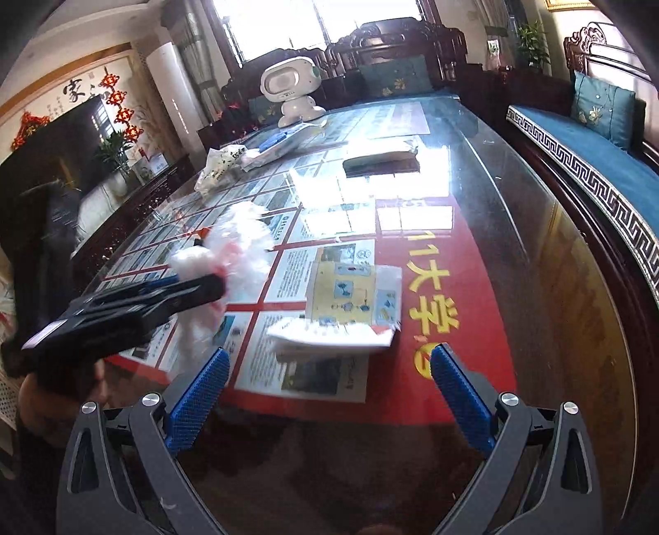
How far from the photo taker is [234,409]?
6.04 inches

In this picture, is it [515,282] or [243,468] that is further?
[515,282]

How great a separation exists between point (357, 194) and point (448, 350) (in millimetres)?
256

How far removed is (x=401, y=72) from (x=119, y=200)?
2515 millimetres

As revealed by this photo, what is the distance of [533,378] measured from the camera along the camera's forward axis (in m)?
0.107

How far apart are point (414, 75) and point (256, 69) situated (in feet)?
4.432

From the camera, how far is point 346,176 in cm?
36.4

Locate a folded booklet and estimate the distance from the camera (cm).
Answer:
(350, 313), 18.2 cm

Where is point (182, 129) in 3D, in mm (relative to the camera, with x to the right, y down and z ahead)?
(-1451, -1469, 1893)

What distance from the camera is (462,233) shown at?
21.1 cm

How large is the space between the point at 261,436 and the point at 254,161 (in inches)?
21.53

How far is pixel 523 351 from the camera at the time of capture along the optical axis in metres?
0.121

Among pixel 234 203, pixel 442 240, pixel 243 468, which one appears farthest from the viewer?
pixel 234 203

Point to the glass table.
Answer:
[536,288]

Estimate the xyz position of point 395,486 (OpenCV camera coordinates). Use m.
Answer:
(0.035, 0.110, 0.096)

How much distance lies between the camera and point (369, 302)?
18.3cm

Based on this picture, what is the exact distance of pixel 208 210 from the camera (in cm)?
45.1

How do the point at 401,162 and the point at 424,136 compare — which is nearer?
the point at 401,162

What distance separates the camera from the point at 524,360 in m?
0.117
